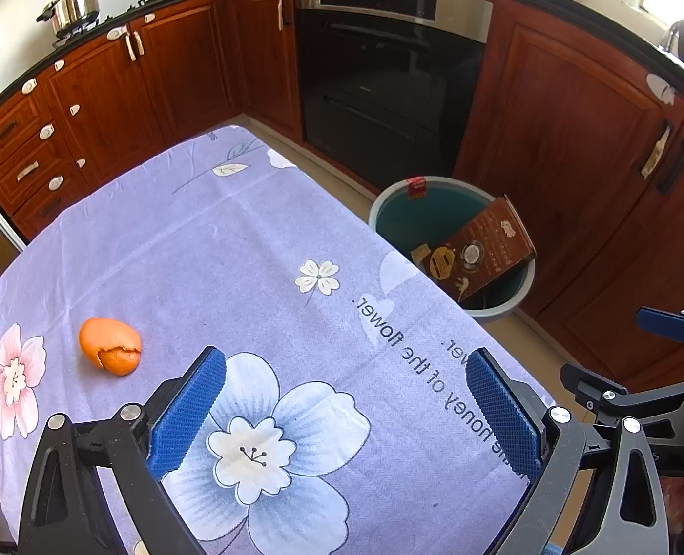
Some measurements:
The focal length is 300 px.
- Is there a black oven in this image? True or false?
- True.
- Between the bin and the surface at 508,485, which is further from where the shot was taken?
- The bin is further away.
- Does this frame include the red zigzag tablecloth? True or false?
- False.
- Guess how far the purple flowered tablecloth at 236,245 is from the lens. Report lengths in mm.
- It's 287 mm away.
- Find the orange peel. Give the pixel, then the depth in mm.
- 110,346, 195 mm
